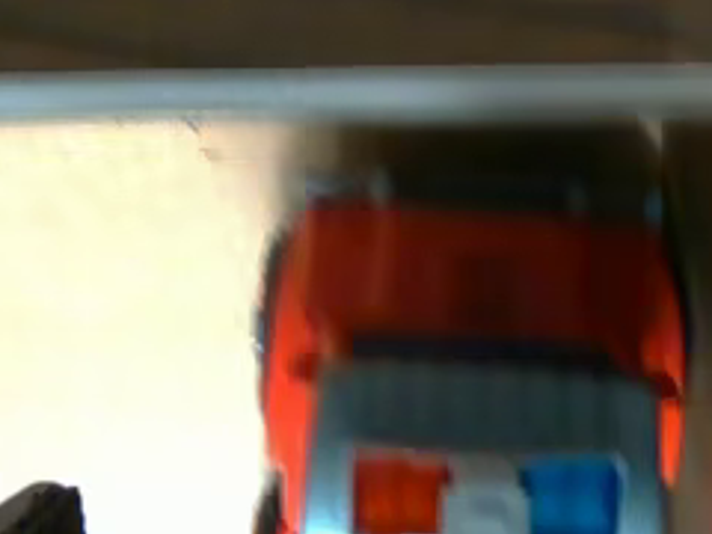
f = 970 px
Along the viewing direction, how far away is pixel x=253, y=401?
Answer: 0.177 m
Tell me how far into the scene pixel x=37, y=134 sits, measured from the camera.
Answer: 0.174 m
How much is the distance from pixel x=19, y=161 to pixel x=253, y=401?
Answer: 0.061 m
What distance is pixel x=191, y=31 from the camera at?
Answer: 0.169 m
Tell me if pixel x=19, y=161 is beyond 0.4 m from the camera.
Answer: no
